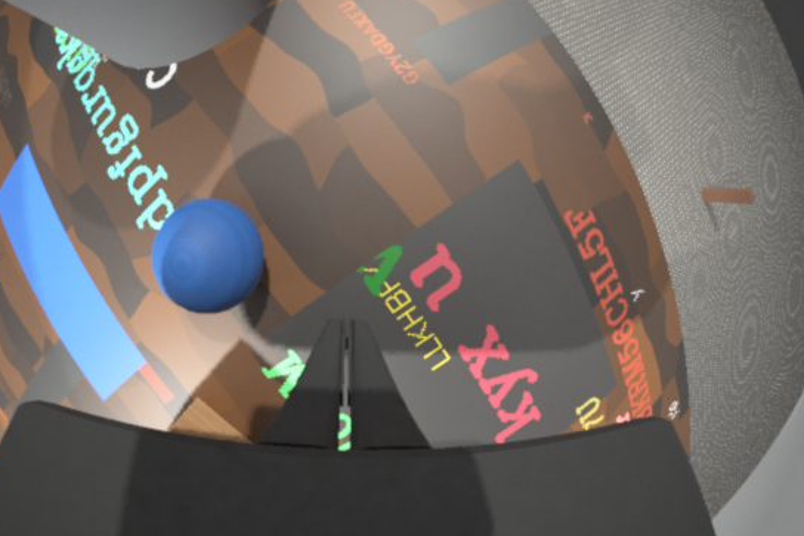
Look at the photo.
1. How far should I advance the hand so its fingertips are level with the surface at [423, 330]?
0.010 m.
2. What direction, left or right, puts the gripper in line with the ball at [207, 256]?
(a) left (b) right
(a)
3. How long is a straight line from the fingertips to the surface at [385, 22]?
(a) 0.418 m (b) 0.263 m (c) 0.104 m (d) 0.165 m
(c)
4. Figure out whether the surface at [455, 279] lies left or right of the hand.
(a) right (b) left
(a)
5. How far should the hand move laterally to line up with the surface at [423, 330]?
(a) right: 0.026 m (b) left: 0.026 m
(a)
